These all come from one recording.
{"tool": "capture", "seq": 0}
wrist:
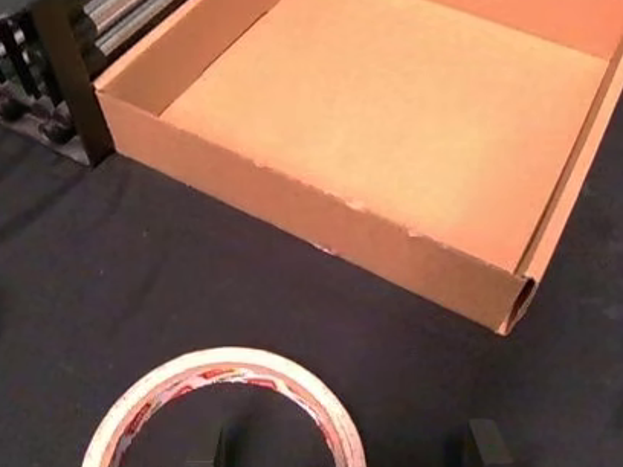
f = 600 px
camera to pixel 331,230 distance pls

~24 centimetres

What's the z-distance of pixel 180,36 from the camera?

~30 centimetres

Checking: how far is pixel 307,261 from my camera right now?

~25 centimetres

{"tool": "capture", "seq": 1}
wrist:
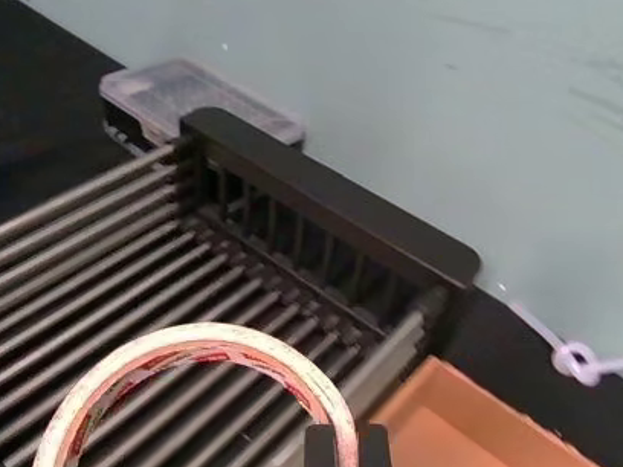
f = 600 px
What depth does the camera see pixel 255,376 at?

~34 centimetres

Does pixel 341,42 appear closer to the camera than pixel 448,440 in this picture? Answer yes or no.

No

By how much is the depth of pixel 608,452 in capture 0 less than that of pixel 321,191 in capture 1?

15 centimetres

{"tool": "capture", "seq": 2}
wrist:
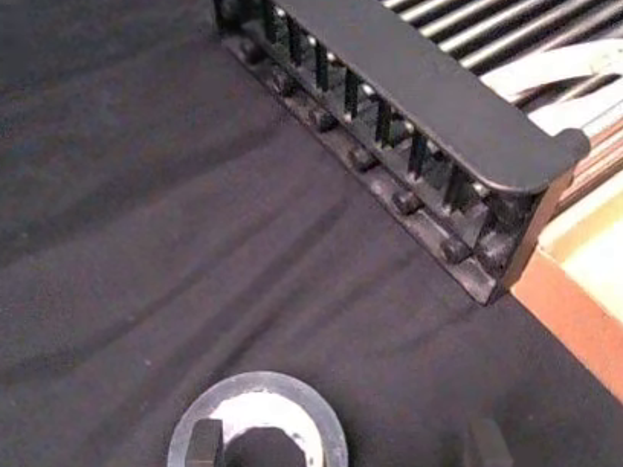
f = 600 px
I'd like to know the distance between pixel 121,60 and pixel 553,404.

~29 centimetres

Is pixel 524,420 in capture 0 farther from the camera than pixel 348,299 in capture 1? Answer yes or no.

No

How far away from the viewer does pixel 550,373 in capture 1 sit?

~37 centimetres

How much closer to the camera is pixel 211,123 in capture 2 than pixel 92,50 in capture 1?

33 centimetres

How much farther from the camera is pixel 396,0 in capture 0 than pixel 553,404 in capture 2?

14 centimetres

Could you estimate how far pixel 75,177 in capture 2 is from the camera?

~30 centimetres

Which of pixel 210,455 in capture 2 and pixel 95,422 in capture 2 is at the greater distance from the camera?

Pixel 95,422 in capture 2

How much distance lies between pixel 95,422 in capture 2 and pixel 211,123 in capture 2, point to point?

~16 centimetres

